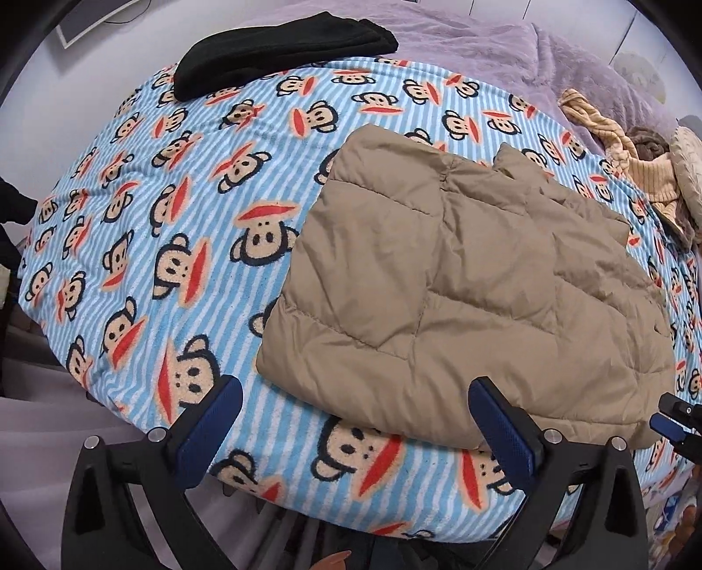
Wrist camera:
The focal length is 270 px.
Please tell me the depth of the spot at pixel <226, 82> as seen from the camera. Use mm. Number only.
333
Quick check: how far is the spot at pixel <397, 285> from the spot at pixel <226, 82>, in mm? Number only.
488
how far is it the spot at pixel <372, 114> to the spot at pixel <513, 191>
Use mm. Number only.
226
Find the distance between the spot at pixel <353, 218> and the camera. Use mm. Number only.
197
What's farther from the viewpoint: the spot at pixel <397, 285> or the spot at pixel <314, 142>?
spot at pixel <314, 142>
